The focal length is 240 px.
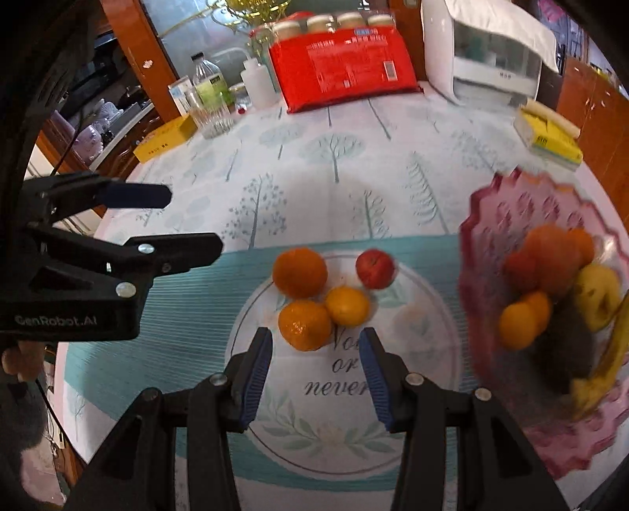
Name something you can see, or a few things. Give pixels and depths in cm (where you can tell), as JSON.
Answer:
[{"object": "red package", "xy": [346, 67], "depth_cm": 32.9}, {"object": "smaller orange", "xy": [305, 324], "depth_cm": 17.1}, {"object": "yellow-orange citrus", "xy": [348, 306], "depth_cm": 17.7}, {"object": "pink scalloped bowl", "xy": [523, 204]}, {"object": "red fruit", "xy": [376, 268], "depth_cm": 18.8}, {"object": "tree-print cloth", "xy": [334, 165], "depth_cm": 29.9}]

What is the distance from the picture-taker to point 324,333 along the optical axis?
0.574 ft

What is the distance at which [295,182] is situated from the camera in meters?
0.296

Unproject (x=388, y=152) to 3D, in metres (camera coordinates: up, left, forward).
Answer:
(0.165, -0.102, 0.296)

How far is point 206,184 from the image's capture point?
341mm

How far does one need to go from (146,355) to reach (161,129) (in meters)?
0.598

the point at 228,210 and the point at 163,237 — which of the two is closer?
the point at 163,237

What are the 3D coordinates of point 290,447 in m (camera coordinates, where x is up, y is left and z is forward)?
(-0.143, 0.020, 0.155)

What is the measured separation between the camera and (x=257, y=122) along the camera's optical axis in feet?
1.390

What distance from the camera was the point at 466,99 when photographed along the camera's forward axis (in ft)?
1.084

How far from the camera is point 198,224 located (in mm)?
298

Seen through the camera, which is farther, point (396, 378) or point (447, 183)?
point (447, 183)

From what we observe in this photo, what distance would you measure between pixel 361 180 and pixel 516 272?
204mm

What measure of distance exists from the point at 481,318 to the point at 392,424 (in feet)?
0.303

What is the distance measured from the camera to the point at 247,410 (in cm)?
7.1

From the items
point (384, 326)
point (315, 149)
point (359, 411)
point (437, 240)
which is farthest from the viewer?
point (315, 149)

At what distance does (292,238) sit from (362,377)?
154 mm

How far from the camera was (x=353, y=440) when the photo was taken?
151 millimetres
